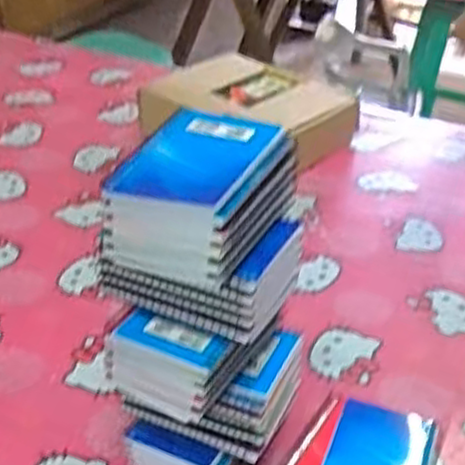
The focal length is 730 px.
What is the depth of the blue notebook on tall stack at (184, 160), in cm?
50.9
